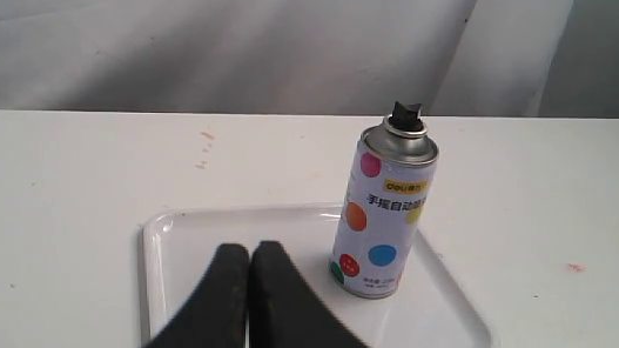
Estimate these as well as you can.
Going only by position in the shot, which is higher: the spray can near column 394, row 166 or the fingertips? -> The spray can near column 394, row 166 is higher in the shot.
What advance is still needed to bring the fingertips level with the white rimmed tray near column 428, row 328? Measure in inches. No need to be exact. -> Along the tool axis, the white rimmed tray near column 428, row 328 sits beyond the tool tip by 11 in.
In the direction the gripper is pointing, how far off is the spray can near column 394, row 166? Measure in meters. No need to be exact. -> Along the gripper's pointing direction, the spray can near column 394, row 166 lies ahead of the fingertips by 0.29 m.
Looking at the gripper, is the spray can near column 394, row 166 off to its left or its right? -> To center on the spray can near column 394, row 166, the arm must translate right.
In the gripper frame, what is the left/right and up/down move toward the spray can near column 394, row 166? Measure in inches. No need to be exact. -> The sideways and vertical offset from the gripper's axis to the spray can near column 394, row 166 is 4 in right and 3 in down.
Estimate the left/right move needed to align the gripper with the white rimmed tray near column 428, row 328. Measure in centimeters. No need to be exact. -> To be in line with the white rimmed tray near column 428, row 328, the fingertips should slide 14 cm right.
